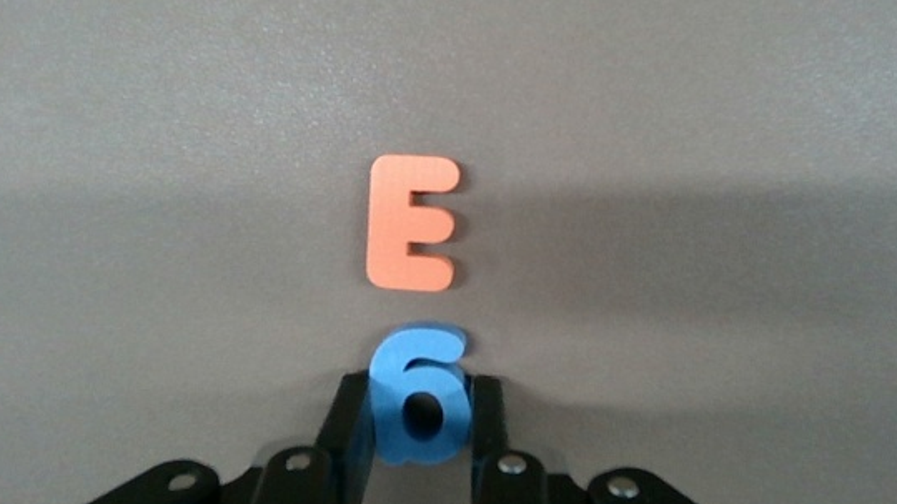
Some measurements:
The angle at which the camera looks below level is 81 deg.
